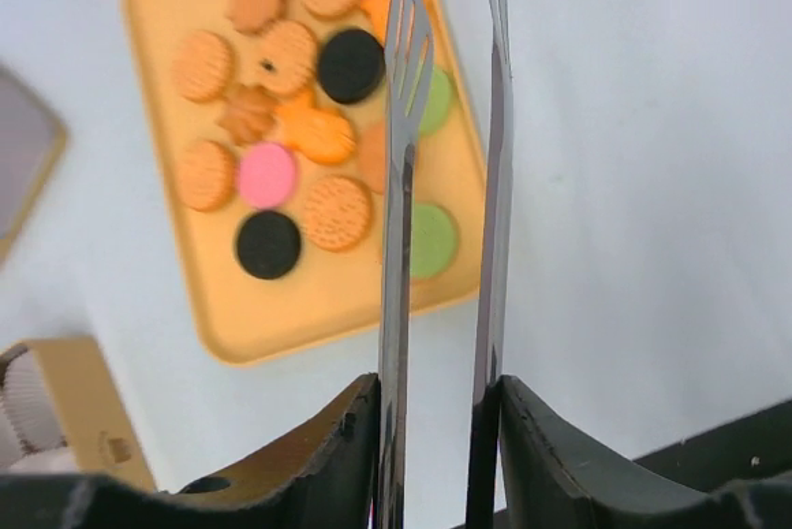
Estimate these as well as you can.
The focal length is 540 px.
The physical width of the black cookie at 350,70 comes out to 45 mm.
Relative to the camera, the black cookie at 350,70 sits at a depth of 328 mm.
The orange cookie at 337,211 lies at roughly 332 mm from the camera.
